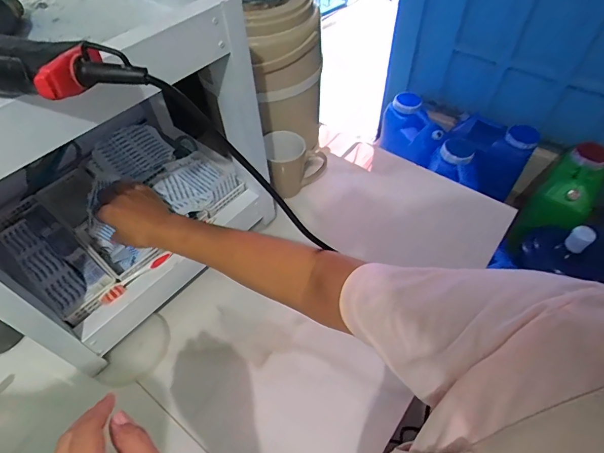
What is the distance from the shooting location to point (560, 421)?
19.3cm

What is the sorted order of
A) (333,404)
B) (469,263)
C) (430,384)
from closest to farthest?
(430,384) → (333,404) → (469,263)

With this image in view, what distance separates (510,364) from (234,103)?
0.402 meters

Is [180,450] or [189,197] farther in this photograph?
[189,197]

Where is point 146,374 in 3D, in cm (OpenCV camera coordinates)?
(-21.1, 20.0, 51.7)

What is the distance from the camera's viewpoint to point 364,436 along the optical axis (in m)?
0.457

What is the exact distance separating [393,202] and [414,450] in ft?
1.622

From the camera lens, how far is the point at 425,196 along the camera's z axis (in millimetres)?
727

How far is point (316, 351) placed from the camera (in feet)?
1.760

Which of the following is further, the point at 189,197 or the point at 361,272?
the point at 189,197

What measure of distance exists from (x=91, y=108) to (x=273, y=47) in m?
0.328

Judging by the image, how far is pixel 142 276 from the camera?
504 millimetres

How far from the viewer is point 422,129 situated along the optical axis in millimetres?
1731

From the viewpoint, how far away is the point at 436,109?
1.816 meters

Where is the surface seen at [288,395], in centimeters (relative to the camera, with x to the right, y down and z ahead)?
(-1.7, 22.0, 49.6)

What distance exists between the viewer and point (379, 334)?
312mm

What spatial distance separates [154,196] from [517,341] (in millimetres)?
459

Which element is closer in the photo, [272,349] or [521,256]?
[272,349]

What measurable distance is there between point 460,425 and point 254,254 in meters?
0.259

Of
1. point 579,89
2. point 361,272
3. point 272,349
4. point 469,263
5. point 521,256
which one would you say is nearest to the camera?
point 361,272

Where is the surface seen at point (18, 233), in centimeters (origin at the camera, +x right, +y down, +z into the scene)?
(-41.2, 1.0, 55.5)

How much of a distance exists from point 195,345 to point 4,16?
44.4cm

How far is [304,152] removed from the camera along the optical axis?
2.102ft
